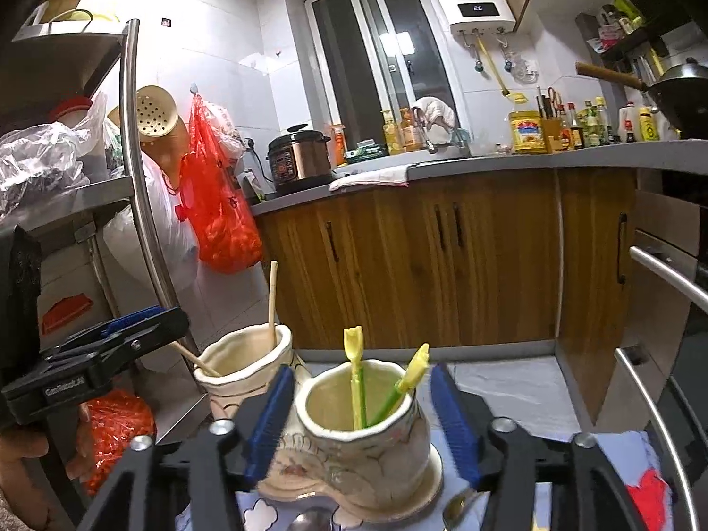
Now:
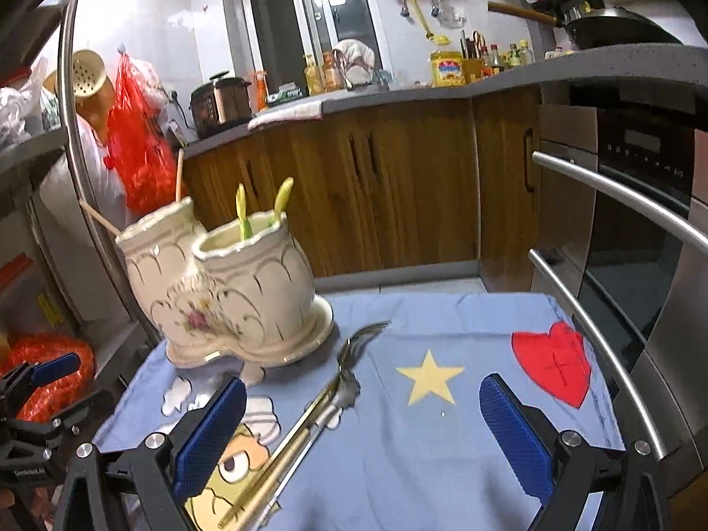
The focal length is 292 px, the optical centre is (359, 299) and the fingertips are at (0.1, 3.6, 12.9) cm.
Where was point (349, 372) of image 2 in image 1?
out of view
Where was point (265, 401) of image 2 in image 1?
out of view
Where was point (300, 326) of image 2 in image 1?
[411, 486]
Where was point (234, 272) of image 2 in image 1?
[355, 455]
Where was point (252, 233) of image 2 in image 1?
[372, 400]
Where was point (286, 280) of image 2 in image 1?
[407, 457]
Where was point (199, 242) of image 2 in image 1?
[304, 393]
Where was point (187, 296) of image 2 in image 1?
[288, 453]
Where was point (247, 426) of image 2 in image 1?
out of view
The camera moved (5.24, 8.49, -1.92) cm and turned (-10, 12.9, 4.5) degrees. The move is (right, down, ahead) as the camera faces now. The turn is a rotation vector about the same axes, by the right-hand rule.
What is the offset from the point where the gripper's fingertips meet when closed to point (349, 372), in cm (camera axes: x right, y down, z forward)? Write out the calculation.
In image 1: out of view, so can't triangulate
Depth ≈ 22.1 cm
Right of the camera ≈ -0.8 cm
Down from the camera ≈ 5.7 cm
Offset = (right, down, depth) − fingertips = (-0.8, 5.7, 22.1) − (0.1, 3.6, 12.9) = (-0.9, 2.1, 9.2) cm
Between the fingers? no
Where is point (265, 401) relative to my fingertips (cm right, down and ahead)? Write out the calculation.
In image 1: out of view, so can't triangulate
Depth ≈ 21.7 cm
Right of the camera ≈ -7.6 cm
Down from the camera ≈ 8.3 cm
Offset = (right, down, depth) − fingertips = (-7.6, 8.3, 21.7) − (0.1, 3.6, 12.9) = (-7.7, 4.7, 8.8) cm
Between the fingers? no
